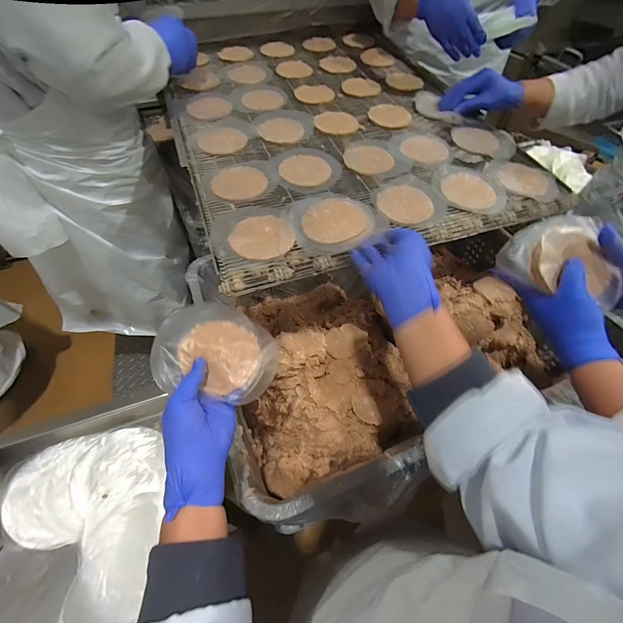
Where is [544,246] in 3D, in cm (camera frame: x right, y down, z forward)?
(27.3, -7.6, 36.9)

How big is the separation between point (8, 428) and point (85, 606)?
1.331 meters

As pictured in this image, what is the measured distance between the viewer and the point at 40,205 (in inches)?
24.61

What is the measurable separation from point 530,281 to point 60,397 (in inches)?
72.24

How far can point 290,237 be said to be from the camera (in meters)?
0.439

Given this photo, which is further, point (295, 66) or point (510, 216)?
point (295, 66)

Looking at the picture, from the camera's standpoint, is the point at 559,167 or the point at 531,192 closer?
the point at 531,192

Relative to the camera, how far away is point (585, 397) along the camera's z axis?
1.102 feet

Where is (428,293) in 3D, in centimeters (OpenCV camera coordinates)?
(11.6, -1.8, 31.3)

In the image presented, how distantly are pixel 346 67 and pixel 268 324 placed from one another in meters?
0.664

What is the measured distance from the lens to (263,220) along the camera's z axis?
0.460m

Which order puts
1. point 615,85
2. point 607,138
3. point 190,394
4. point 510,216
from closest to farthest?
point 190,394, point 510,216, point 615,85, point 607,138

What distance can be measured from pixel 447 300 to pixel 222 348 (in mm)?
507

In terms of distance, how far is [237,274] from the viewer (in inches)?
16.32

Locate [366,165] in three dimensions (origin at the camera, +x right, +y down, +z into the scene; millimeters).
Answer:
(95, -253, 546)

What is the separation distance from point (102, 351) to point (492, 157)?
182.9cm

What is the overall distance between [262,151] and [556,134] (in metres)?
1.612

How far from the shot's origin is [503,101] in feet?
2.036

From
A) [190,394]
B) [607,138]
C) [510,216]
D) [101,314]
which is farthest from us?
[607,138]

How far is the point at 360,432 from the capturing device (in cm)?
55.7

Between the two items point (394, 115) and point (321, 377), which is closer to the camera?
point (321, 377)

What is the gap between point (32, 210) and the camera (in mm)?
620

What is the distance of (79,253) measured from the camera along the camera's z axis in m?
0.724
